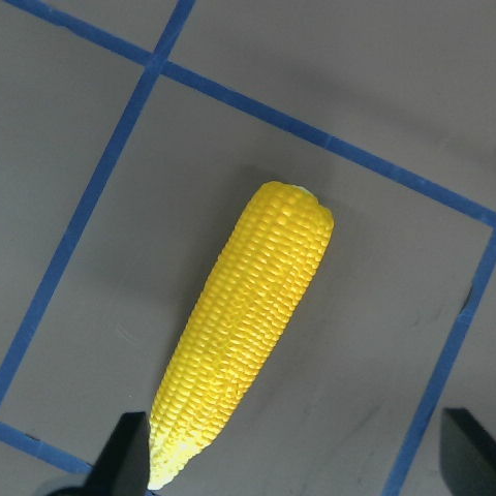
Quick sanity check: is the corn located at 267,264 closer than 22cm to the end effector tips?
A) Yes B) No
A) Yes
